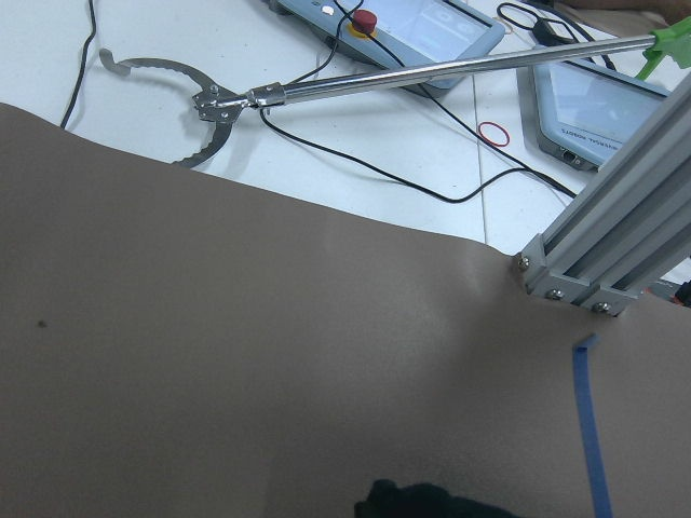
### Estimate the camera's range to the point at column 13, row 56. Answer in inches. Round it. Say it as you would aloud.
Eighteen inches

### How far does the point at column 671, row 460 lie from the point of view of this shot in inches? Round it. Say it as you would aloud.
Eleven inches

### Estimate how far from the lens the point at column 639, row 486 is. Answer in inches. Round it. Say it as you would aloud.
Ten inches

### Which one's nearer, the point at column 317, row 281 or the point at column 42, row 459?
The point at column 42, row 459

### How much distance separates the camera from the point at column 103, row 454 in inches? Round it. Say it as you would aloud.
Eight inches

### the depth at the point at column 401, row 369 in inches? Round it. Say it as you would aloud.
Ten inches

### What's the spatial distance between the point at column 103, row 454 and the point at column 317, row 281 in inches? Round it. Say it as you would aloud.
Five inches

